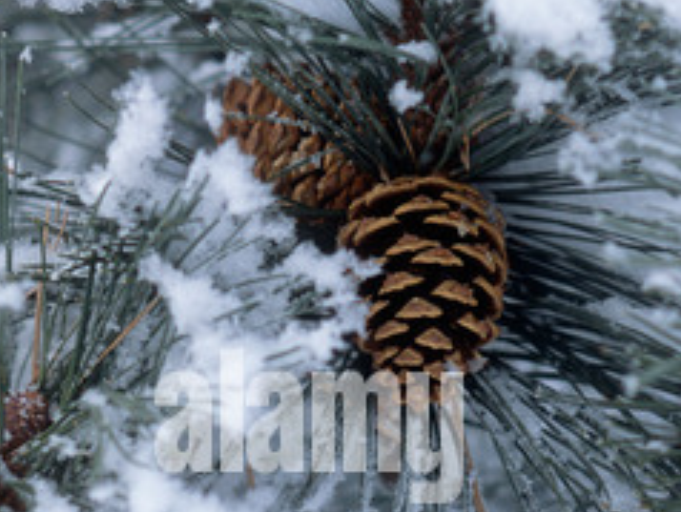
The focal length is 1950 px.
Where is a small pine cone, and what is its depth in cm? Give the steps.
Position in the image: (427, 273)
Endpoints: (424, 178), (436, 378)
Span in the image = √((436 - 424)² + (378 - 178)²) = 200 px
Real span ≈ 7.3 cm
Distance from the camera = focal length · real span / span in the image = 1950 · 7.3 / 200 = 71.2 cm
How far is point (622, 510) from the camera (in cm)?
74.5
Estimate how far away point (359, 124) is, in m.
0.718
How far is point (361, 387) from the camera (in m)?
0.733
